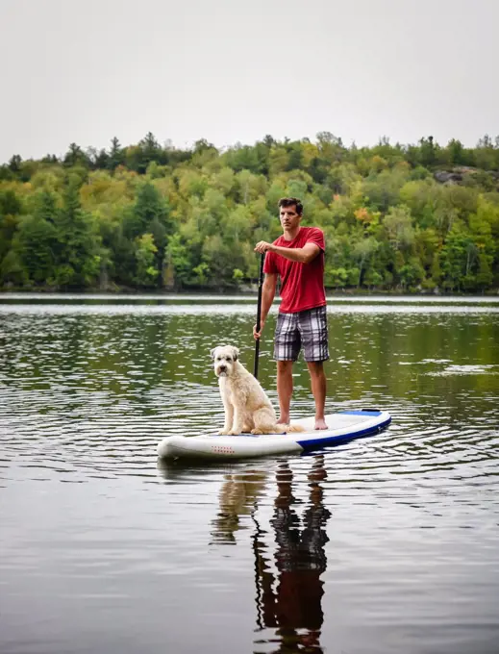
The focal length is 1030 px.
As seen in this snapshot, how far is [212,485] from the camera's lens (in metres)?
9.41

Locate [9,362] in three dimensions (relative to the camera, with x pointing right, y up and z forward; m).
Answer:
(-5.59, -0.82, 23.97)

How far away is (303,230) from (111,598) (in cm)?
598

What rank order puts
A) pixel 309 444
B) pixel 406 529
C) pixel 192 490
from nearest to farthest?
pixel 406 529, pixel 192 490, pixel 309 444

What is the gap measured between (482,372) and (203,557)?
1564 centimetres

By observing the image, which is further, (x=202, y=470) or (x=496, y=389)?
(x=496, y=389)

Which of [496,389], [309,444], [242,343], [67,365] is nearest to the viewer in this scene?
[309,444]

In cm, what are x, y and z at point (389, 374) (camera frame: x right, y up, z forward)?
(292, -99, 2142)

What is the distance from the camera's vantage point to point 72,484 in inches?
365

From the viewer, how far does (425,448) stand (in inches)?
448

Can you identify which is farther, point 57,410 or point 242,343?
point 242,343

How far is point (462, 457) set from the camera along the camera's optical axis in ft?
35.6

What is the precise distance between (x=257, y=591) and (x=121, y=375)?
14834mm

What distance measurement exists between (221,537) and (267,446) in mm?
3530

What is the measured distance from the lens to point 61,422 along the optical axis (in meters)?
13.5

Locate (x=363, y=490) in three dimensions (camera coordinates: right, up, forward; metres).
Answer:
(1.00, -1.43, 9.00)

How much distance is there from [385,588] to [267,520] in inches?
73.5

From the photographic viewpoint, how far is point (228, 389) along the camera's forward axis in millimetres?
10938

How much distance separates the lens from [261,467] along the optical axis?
33.8 ft

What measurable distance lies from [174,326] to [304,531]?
37.5 meters

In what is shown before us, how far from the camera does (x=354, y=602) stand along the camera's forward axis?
5.93m

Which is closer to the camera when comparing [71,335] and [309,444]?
[309,444]

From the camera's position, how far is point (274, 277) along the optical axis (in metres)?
11.6
